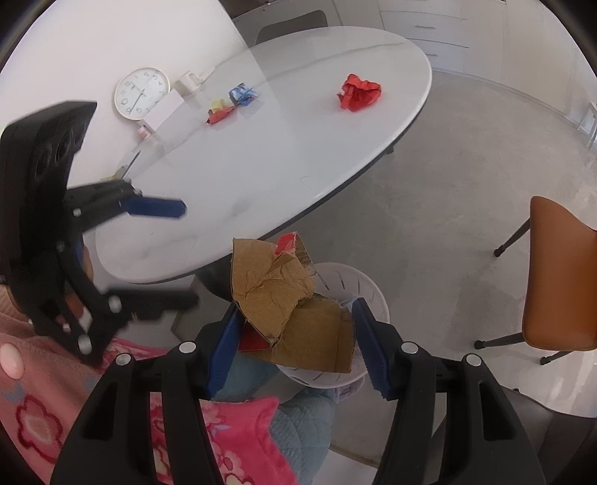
Straight-line distance, point (304, 105) to point (271, 93)?
a) 0.146 m
b) 0.077 m
-> a
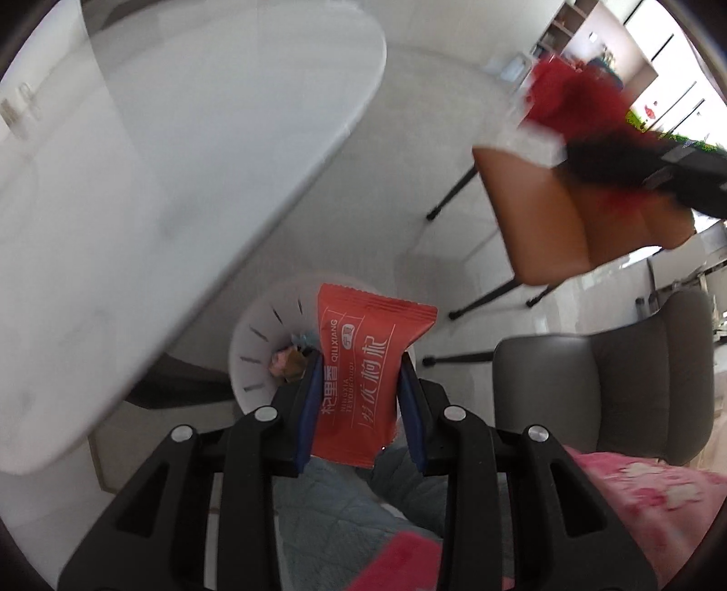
Straight-line distance, point (494, 241) to point (370, 157)?
a) 0.429 m
b) 0.676 m
c) 0.272 m
-> b
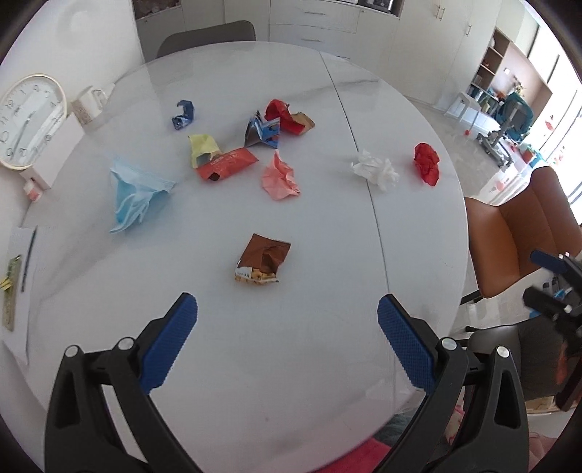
Straight-line distance, point (421, 115) to point (195, 147)?
a) 0.555 m
b) 0.347 m
c) 0.888 m
d) 0.217 m
-> a
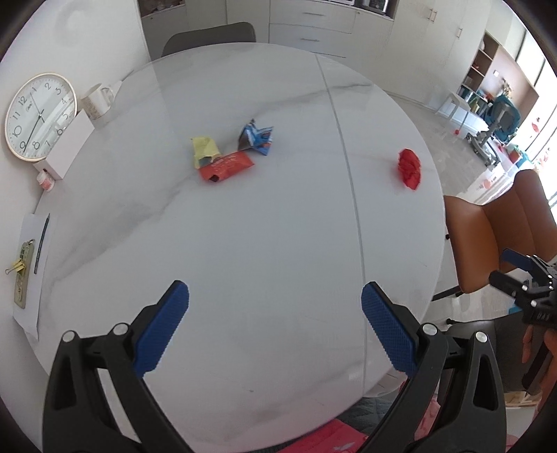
Straight-line distance, point (180, 302) to point (125, 73)?
a) 0.598 m
b) 2.006 m
c) 1.095 m
-> c
